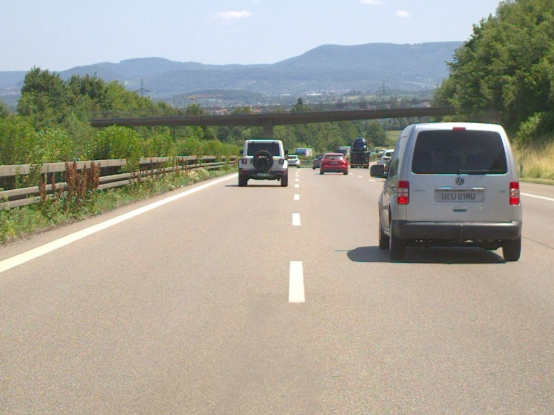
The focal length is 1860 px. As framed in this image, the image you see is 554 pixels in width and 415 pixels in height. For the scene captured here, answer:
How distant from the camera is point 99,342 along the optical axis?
14.1 meters

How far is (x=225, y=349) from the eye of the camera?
1373cm

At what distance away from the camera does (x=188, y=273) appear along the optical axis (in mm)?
21628

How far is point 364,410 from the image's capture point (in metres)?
10.6

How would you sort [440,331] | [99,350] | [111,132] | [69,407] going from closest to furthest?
[69,407]
[99,350]
[440,331]
[111,132]

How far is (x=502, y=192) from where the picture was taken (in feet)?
74.5

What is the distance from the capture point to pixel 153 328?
1509 cm

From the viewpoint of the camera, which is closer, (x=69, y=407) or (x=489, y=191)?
(x=69, y=407)

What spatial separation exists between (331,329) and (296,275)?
5826 mm

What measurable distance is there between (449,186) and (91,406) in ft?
40.9

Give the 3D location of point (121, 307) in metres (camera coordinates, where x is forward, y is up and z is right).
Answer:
(17.06, -0.91, -1.42)

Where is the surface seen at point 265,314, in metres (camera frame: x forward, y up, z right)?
(16.53, -0.95, -0.10)

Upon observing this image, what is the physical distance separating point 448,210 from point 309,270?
1.99 m

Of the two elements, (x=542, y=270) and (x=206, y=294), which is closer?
(x=206, y=294)

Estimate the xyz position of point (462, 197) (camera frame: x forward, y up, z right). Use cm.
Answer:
(2251, 11, 224)

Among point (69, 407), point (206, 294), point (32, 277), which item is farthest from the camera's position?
point (32, 277)

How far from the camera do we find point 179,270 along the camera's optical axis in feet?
71.8

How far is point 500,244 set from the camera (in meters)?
23.3

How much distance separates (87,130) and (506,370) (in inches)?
1712

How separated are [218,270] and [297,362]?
9.07 metres

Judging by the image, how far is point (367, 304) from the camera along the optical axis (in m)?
17.6

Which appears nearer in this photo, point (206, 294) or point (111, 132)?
point (206, 294)

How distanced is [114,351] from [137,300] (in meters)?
4.41
